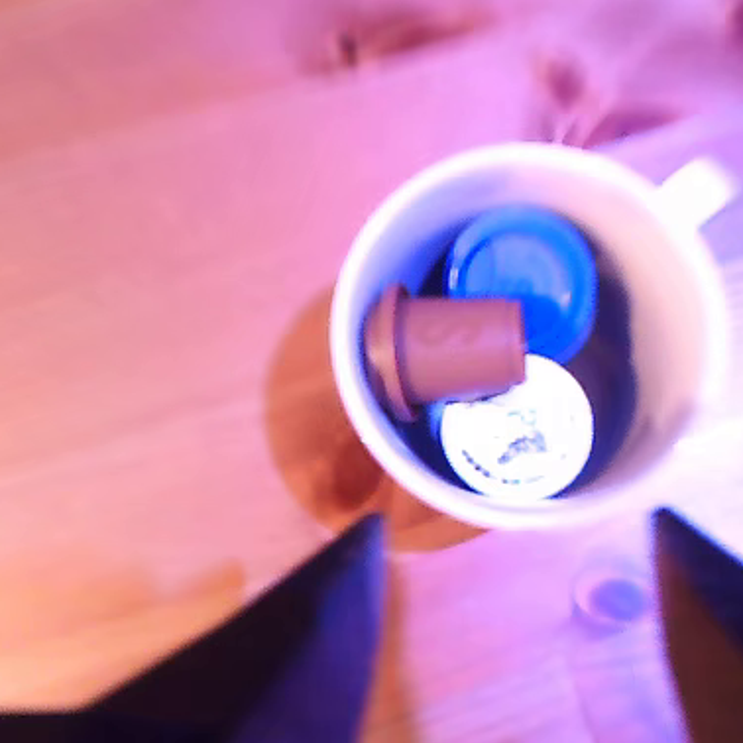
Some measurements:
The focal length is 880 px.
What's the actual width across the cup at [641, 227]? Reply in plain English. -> The breadth of the cup at [641, 227] is about 0.084 m.
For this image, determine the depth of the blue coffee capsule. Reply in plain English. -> From where the picture was taken, the blue coffee capsule is about 0.208 m away.
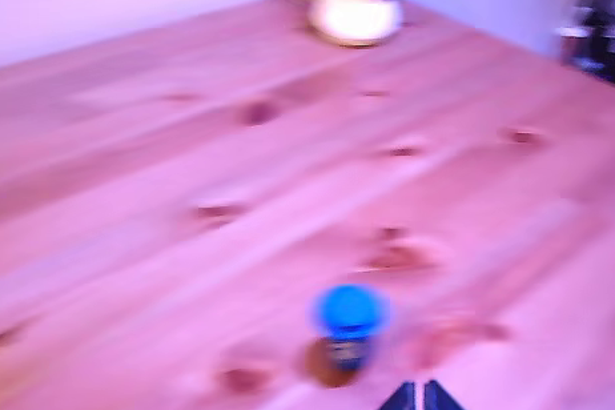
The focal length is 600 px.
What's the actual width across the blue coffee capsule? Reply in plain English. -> The breadth of the blue coffee capsule is about 0.028 m.
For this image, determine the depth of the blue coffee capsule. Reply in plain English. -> From where the picture was taken, the blue coffee capsule is about 0.314 m away.
